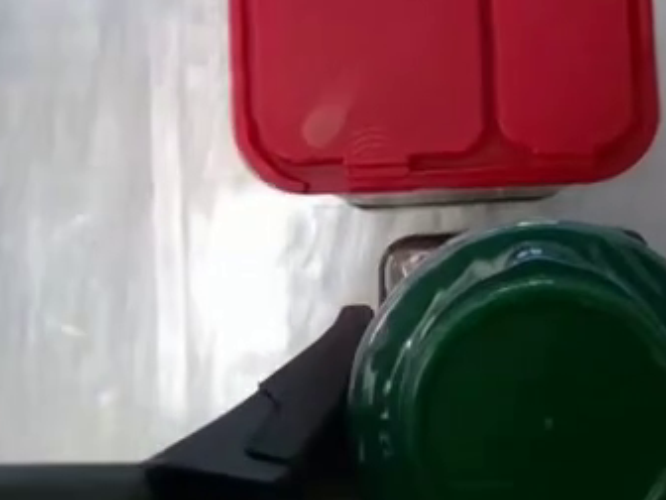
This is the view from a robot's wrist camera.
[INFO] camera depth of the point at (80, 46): 7.3 inches.
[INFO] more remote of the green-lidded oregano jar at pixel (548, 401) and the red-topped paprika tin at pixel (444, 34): The red-topped paprika tin.
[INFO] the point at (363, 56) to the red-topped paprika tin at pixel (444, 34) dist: 0.5 inches.
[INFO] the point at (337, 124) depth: 3.5 inches.
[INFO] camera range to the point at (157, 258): 7.2 inches.
